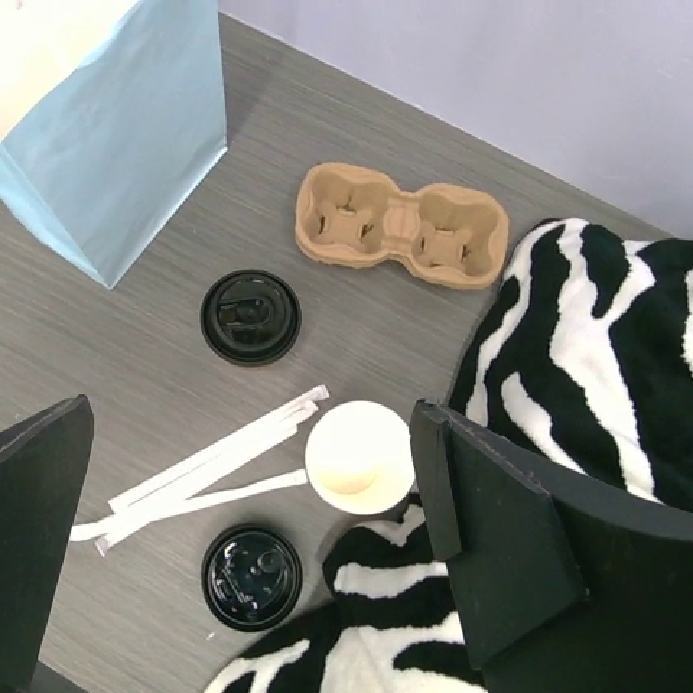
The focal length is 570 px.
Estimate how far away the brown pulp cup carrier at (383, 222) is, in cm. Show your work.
Physical size ≈ 21.4 cm
Edges: (296, 205), (506, 246)
Size in the image = sqrt((506 - 296)^2 + (246 - 205)^2) = 214 px
Distance = focal length * physical size / size in the image = 570 * 21.4 / 214 = 57.0 cm
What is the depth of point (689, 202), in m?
0.580
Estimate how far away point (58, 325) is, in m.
0.590
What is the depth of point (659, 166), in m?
0.562
